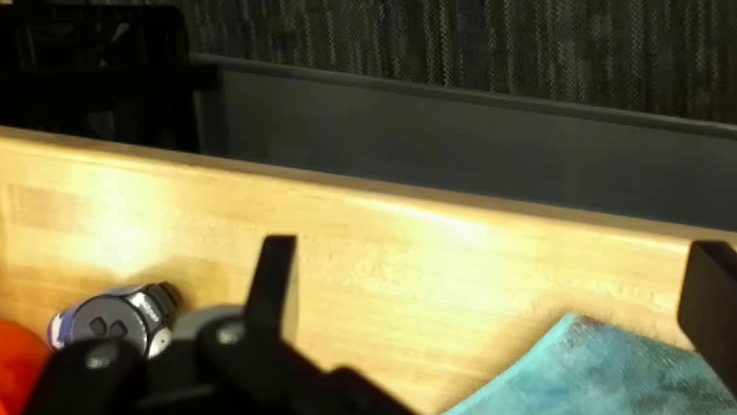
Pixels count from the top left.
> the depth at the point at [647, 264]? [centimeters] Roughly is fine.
35
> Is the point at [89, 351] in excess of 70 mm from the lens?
yes
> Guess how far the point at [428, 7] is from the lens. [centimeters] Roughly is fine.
130
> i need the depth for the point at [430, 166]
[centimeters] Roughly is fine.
136
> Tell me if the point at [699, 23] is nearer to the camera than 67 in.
yes
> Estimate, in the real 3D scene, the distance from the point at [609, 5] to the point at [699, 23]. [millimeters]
147
